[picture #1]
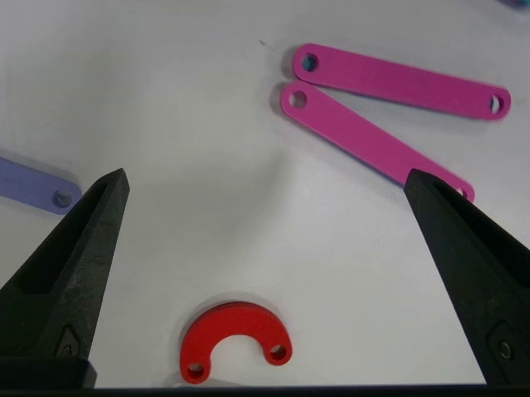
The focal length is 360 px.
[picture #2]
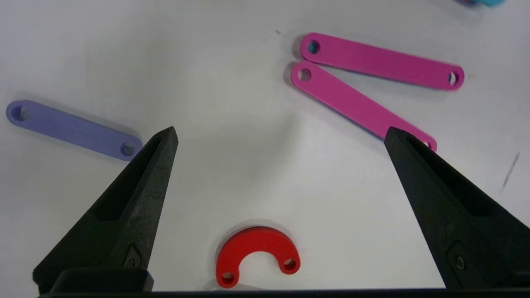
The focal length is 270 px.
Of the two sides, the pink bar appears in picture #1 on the right.
